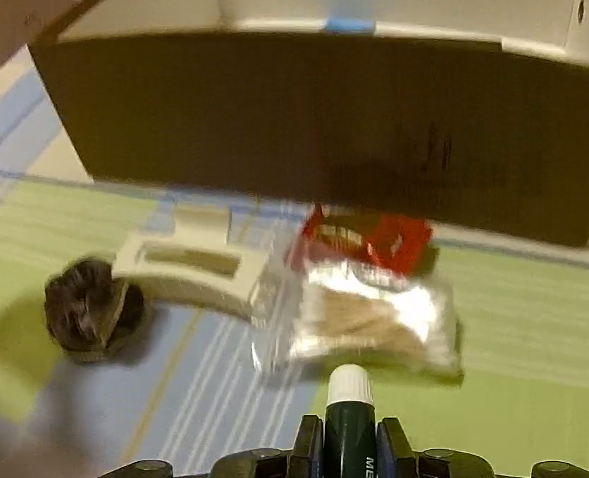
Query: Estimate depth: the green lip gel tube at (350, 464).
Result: 109 mm.
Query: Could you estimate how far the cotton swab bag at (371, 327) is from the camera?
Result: 228 mm.
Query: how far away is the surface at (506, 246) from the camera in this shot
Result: 266 mm.
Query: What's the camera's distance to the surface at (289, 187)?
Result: 301 mm.
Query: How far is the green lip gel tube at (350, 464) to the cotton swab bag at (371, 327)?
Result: 121 mm.
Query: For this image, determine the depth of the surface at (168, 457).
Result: 215 mm.
